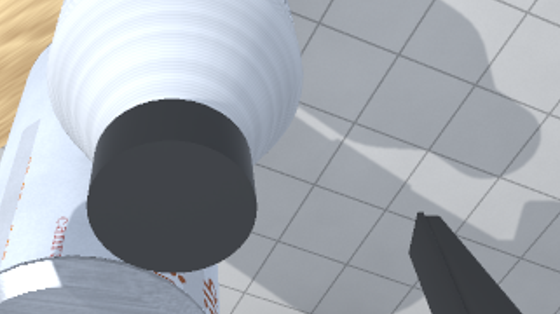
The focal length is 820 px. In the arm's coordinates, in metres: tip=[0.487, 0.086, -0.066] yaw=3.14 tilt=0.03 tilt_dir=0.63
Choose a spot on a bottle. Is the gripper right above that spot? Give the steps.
Bottle: at (175, 56)
Spot straight below the gripper: (154, 186)
Gap right in the image: about 0.003 m
Gap up in the image: about 0.023 m
Image right, in the arm's axes = (cos(yaw), sin(yaw)) = (cos(3.14), sin(3.14)) = (-1.000, 0.002)
Image up, in the arm's axes = (-sin(yaw), cos(yaw)) = (-0.002, -1.000)
Move = gap right * image right + gap up * image up = 0.003 * (-1.000, 0.002) + 0.023 * (-0.002, -1.000) = (-0.003, -0.023) m
Target = tip + move = (0.487, 0.086) + (-0.003, -0.023) = (0.484, 0.063) m
Length of the move = sqrt((-0.003)^2 + (-0.023)^2) = 0.023 m
Lined up (within 0.02 m)? 0.023 >= 0.02, so no
